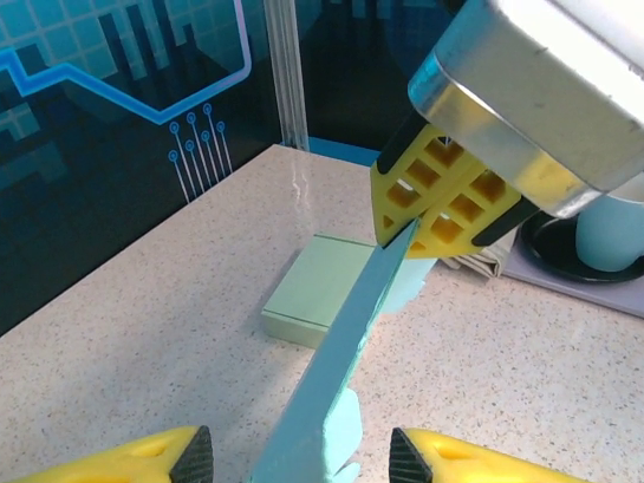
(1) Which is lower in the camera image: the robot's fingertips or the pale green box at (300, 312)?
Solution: the robot's fingertips
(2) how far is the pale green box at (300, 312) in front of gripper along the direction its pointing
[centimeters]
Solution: 37.0 cm
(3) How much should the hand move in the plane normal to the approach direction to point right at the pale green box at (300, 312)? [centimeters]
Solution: 0.1 cm left, 18.7 cm down
